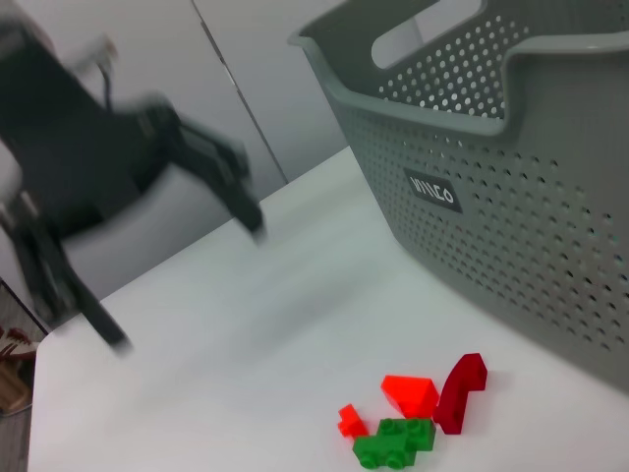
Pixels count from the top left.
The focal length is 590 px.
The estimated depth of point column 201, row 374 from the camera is 0.496 m.
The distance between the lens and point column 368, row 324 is 0.450 m.
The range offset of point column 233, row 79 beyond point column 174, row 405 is 0.297 m.
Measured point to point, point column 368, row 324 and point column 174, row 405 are 0.169 m apart.
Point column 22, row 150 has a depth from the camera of 0.354 m.
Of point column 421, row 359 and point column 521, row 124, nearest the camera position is point column 521, row 124.
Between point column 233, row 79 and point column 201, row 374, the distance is 0.423 m.
